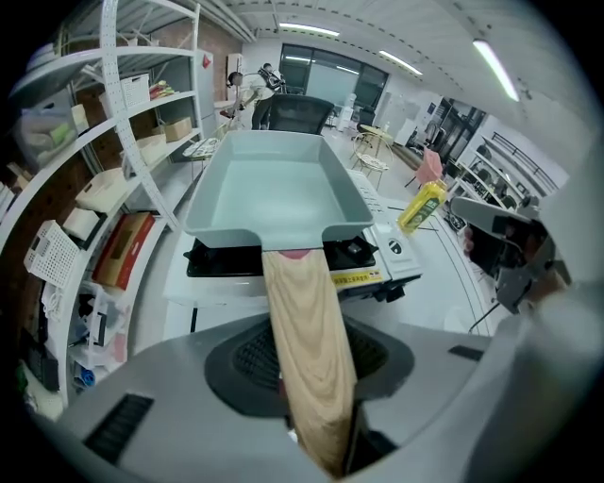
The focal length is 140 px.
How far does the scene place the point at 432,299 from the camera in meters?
0.242

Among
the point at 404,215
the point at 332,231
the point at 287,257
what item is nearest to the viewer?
the point at 287,257

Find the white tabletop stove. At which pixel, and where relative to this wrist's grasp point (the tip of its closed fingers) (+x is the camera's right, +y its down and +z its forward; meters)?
[382, 257], offset (0.095, -0.032, 0.064)

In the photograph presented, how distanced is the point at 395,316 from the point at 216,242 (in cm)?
29.1

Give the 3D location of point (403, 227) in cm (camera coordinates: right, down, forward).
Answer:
(26.0, -3.5, 33.1)

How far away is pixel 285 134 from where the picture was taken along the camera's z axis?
0.635ft

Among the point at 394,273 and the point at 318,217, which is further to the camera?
the point at 394,273

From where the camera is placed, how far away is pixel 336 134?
363.2 centimetres

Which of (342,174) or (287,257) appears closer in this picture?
(287,257)

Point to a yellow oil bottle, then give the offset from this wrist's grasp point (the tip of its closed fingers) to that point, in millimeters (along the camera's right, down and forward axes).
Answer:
[422, 206], offset (257, -132, 154)

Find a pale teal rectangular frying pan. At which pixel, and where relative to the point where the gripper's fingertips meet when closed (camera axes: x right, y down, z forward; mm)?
(274, 193), offset (-40, -105, 38)

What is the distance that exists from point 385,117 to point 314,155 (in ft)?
18.720

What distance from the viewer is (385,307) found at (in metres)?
0.222

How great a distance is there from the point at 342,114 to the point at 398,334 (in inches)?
217.74

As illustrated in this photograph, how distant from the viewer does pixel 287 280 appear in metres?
0.080

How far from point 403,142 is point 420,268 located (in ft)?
20.682

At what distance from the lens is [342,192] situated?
145mm

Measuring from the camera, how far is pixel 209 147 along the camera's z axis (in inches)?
43.02

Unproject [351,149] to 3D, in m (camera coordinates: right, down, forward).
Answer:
(1.133, -2.207, 3.002)

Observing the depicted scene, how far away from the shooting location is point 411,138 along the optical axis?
3.840m
